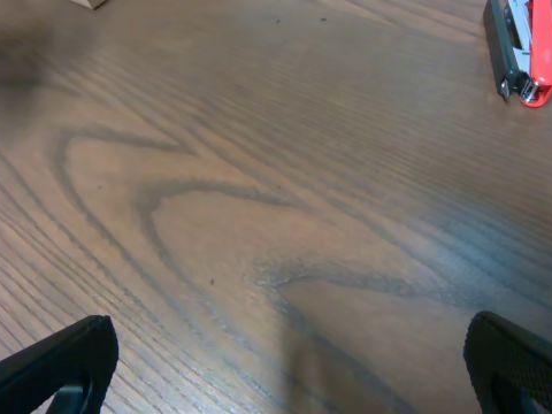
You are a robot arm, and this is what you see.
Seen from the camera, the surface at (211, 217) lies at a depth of 0.223 m.
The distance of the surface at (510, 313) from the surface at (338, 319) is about 0.082 m.
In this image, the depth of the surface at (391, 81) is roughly 0.261 m.
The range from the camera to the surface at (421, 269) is 0.191 m.
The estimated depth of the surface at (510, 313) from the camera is 0.175 m.
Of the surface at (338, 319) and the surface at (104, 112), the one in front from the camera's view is the surface at (338, 319).
